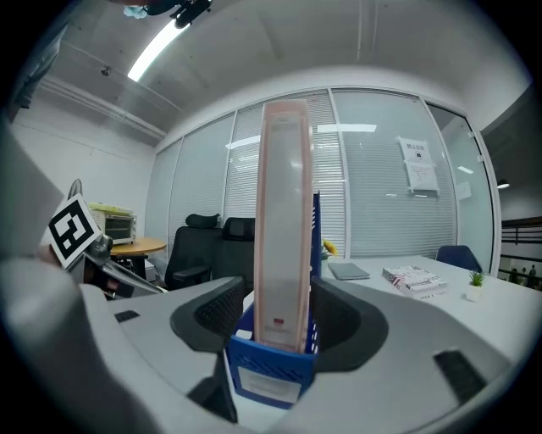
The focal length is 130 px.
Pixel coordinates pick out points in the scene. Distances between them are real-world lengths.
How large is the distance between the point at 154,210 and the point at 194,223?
4.915ft

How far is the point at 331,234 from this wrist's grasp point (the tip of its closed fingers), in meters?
0.852

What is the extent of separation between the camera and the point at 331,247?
452mm

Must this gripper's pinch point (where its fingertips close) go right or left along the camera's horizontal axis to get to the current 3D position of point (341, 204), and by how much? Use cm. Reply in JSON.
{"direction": "right", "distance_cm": 48.8}

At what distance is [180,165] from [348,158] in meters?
2.070

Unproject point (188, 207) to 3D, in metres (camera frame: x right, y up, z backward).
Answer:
(-1.042, 0.106, -1.391)

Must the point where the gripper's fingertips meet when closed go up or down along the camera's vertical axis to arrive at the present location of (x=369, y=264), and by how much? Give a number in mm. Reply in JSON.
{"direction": "down", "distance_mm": 235}

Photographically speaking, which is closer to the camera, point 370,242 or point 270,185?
point 270,185

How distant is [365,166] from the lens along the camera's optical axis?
2.675 feet

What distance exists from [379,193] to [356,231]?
0.338 m

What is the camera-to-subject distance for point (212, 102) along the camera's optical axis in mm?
1509

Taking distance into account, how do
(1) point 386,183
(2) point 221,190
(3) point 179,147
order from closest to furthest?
(1) point 386,183, (2) point 221,190, (3) point 179,147

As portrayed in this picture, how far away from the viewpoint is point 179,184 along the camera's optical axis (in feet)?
4.961

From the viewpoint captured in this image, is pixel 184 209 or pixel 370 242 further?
pixel 184 209

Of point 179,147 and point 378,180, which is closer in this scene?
point 378,180

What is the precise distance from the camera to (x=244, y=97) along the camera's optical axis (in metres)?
1.290

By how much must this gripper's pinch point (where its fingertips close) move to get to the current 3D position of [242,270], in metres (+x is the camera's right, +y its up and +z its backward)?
(-0.183, -0.281, -0.625)

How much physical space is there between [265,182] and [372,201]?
100.4 cm

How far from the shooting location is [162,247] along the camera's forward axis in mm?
962

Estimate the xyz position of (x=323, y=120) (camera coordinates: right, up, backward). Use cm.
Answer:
(43.9, 85.0, -94.8)

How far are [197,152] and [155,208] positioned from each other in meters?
1.275

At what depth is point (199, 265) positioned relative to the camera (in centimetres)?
86.3

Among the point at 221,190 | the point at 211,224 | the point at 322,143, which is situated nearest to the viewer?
the point at 322,143

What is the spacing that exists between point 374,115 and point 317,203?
1.298 meters

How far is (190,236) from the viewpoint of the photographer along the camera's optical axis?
98.5 centimetres

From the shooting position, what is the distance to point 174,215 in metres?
1.481

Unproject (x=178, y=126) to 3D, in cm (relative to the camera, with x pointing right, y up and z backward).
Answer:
(-180.4, 168.4, -178.7)
